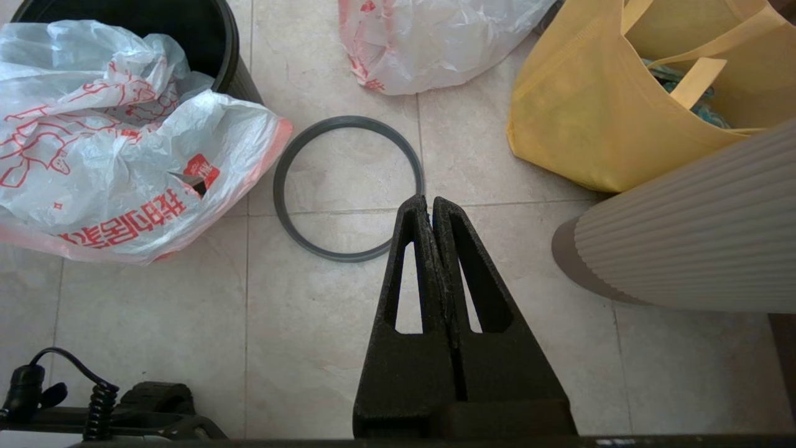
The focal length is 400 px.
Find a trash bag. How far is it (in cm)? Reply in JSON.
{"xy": [137, 151], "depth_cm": 40.8}
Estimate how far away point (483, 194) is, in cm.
67.6
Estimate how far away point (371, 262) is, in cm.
65.4
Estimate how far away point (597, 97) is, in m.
0.517
